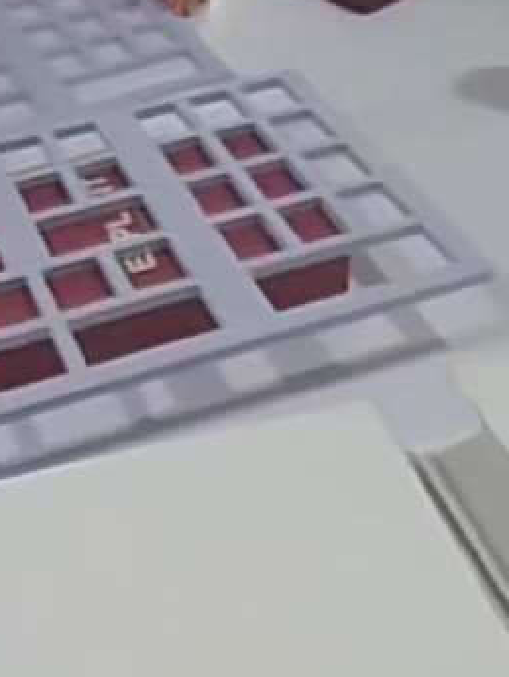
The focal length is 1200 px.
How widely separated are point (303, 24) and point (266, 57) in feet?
0.244

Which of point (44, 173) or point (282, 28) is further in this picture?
point (282, 28)

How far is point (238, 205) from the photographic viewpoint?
0.958 meters

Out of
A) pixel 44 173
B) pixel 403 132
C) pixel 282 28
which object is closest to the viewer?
pixel 44 173

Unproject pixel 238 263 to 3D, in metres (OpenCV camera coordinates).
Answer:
(-0.012, -0.054, 0.884)

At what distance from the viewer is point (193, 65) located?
127.8 centimetres

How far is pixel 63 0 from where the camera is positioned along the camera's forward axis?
4.541 feet

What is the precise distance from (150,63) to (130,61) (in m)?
0.021

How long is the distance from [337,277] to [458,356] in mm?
109

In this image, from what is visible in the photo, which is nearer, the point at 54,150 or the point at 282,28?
the point at 54,150

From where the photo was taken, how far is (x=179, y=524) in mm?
710

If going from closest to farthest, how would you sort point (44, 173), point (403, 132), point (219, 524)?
point (219, 524), point (44, 173), point (403, 132)

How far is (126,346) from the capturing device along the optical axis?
2.744 ft

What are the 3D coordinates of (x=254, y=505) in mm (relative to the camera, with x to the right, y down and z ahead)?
(0, 99, 708)

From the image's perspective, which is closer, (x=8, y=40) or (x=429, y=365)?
(x=429, y=365)

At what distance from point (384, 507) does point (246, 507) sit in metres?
0.083

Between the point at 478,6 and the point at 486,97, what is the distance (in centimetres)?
16.2

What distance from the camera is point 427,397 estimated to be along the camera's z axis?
2.925 feet

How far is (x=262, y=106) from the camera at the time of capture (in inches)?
42.32

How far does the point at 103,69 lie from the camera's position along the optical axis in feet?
4.183

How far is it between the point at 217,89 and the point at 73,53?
25.5cm

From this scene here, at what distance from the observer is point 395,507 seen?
26.55 inches

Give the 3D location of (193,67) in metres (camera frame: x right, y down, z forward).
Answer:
(-0.065, -0.282, 1.275)
